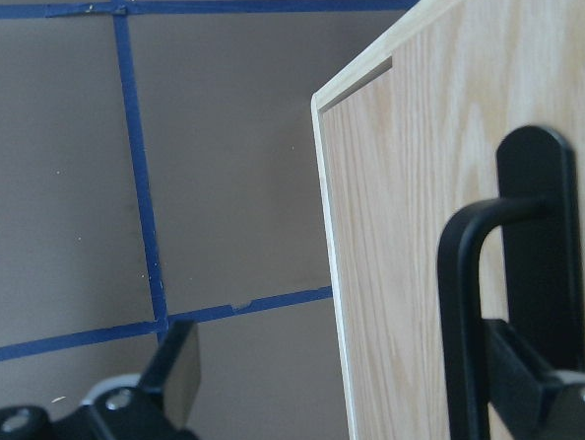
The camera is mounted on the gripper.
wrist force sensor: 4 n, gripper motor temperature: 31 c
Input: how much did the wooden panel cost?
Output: can't tell from the photo
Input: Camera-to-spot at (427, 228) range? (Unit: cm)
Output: 23 centimeters.
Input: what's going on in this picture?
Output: a gripper is reaching toward a black handle on a light wooden panel, with a grey-brown surface marked with blue tape lines behind it.
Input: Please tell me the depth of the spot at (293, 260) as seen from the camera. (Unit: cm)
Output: 38 centimeters.
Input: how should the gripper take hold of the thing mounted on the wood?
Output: close the fingers around the black bar and pull gently and steadily.
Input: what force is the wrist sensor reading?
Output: the wrist force sensor reads 4 n.
